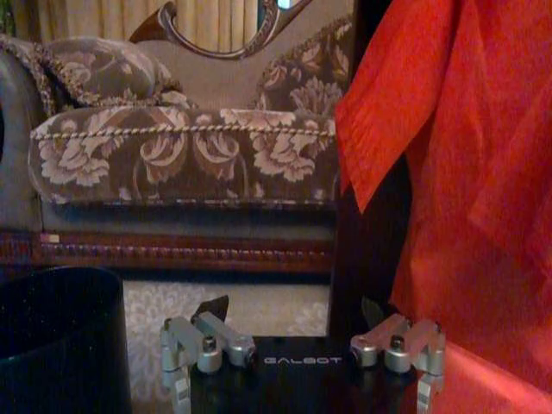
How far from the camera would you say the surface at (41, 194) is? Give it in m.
0.806 m.
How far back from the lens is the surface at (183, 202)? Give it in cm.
83.2 cm.
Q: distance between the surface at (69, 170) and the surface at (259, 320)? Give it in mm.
643 mm.
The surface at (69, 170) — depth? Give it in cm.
79.3 cm.
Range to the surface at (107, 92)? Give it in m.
0.903 m.
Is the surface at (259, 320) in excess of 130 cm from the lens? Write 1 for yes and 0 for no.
0
